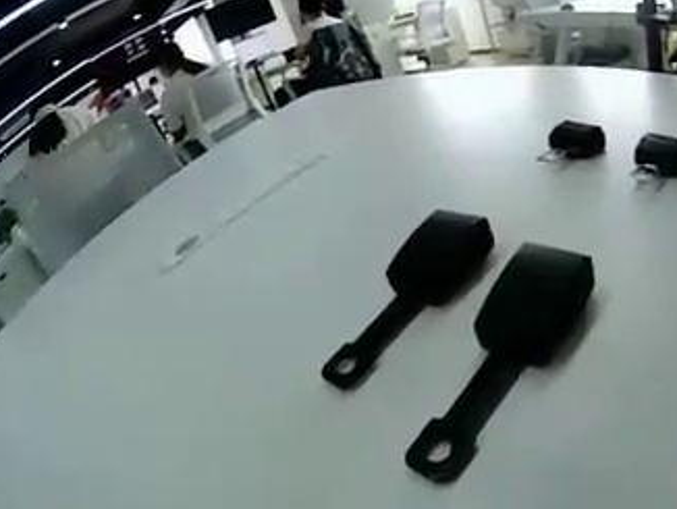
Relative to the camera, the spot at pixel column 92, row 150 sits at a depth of 41.0 in.
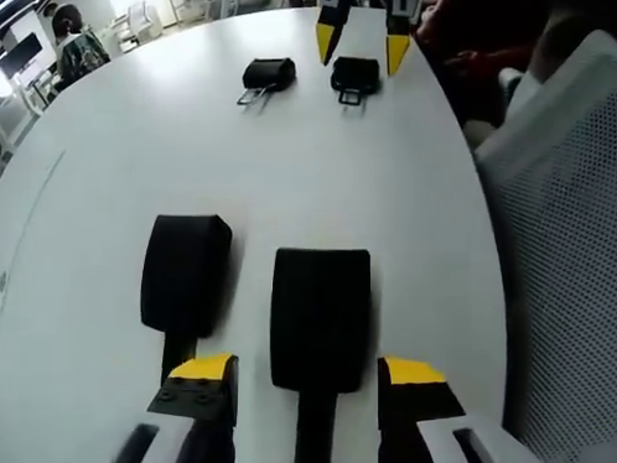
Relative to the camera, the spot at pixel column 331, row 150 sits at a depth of 7.9 in.
